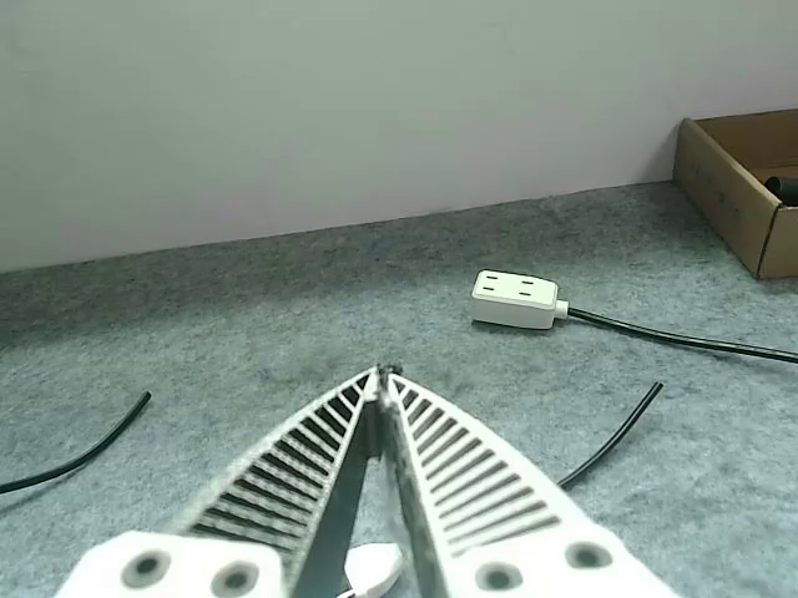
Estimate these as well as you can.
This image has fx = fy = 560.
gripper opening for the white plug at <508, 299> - 3.1 cm
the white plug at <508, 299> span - 5.7 cm
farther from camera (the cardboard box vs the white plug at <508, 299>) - The cardboard box
